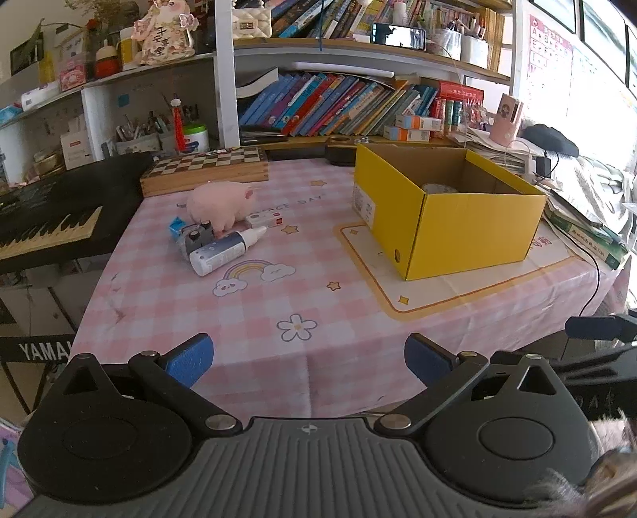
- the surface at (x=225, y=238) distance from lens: 37.5 cm.
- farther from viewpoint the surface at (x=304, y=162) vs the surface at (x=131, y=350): The surface at (x=304, y=162).
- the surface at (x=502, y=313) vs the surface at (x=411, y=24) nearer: The surface at (x=502, y=313).
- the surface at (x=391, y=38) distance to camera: 62.5 cm.
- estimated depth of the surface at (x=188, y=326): 29.7 cm.
